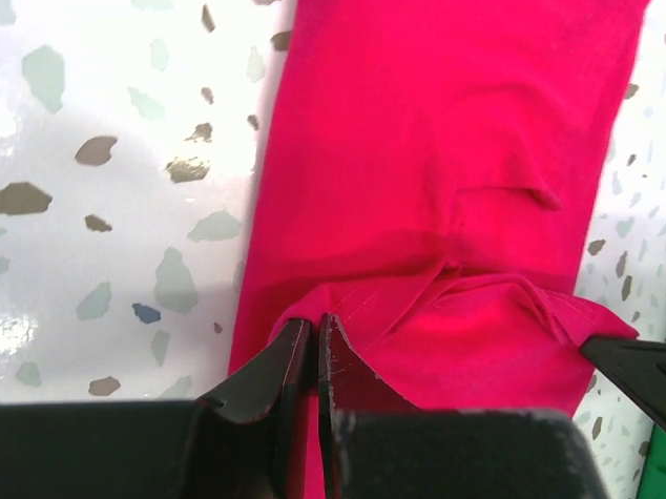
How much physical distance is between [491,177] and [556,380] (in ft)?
0.435

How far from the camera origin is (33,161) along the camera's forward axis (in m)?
0.135

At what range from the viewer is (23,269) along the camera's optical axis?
0.139 m

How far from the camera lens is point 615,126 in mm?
270

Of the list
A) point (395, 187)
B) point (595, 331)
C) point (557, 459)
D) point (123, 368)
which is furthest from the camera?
point (595, 331)

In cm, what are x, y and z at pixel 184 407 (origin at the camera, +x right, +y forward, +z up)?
(-1.2, 3.4, -1.3)

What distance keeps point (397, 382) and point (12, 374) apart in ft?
0.510

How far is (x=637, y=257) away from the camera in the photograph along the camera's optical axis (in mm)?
312

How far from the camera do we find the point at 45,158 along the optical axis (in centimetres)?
13.6

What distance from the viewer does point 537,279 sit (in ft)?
0.821

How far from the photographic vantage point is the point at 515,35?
0.207m

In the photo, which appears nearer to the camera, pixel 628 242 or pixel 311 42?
pixel 311 42

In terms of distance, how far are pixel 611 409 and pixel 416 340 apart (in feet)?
0.838

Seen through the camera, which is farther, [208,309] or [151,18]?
[208,309]

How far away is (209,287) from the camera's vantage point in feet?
0.552

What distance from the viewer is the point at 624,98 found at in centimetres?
26.9

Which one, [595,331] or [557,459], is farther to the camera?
[595,331]

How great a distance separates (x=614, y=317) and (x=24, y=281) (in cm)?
28.6

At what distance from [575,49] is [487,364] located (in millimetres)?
184

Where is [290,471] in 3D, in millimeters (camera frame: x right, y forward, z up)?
(-7, 63, -34)

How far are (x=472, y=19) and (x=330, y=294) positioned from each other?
148 millimetres

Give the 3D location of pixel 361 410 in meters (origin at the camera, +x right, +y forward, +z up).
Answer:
(0.002, 0.034, -0.013)

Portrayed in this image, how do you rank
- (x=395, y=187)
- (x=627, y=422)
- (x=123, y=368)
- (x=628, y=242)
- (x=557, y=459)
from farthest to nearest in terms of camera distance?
(x=627, y=422) > (x=628, y=242) > (x=395, y=187) > (x=123, y=368) > (x=557, y=459)
